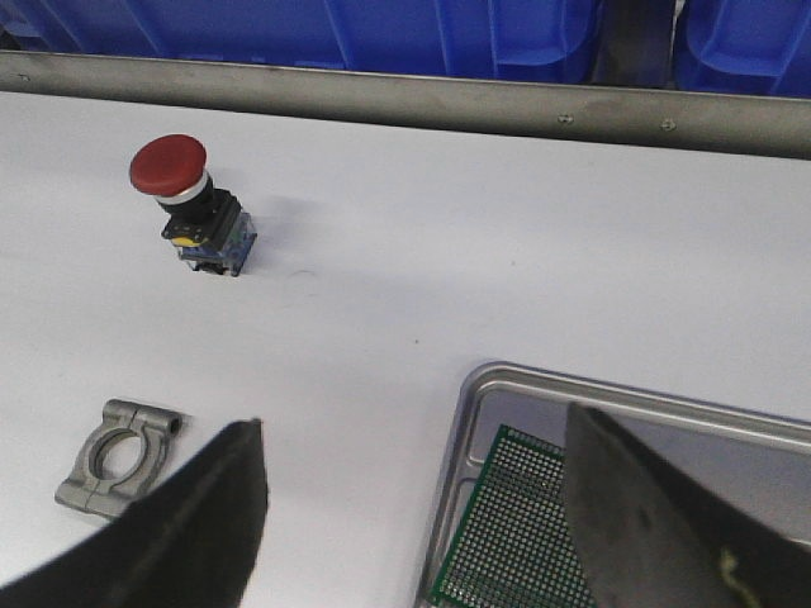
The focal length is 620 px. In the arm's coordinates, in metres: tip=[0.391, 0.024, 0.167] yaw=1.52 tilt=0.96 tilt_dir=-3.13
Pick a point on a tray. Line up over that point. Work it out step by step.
Tray: at (750, 456)
Spot straight below the gripper: (452, 597)
Offset right in the picture ~ 0.126 m
Offset up in the picture ~ 0.049 m
Picture right, in the arm's axes = (cos(yaw), sin(yaw)) = (cos(1.52), sin(1.52)) = (0.051, 0.999)
Picture up, in the arm's axes = (-sin(yaw), cos(yaw)) = (-0.999, 0.051)
Move = offset right * picture right + offset up * picture up = 0.126 * (0.051, 0.999) + 0.049 * (-0.999, 0.051) = (-0.043, 0.128) m
New position = tip + move = (0.391, 0.024) + (-0.043, 0.128) = (0.348, 0.152) m
Distance to move = sqrt((-0.043)**2 + 0.128**2) = 0.135 m
Lined up before the move (within 0.02 m)? 0.135 >= 0.02, so no
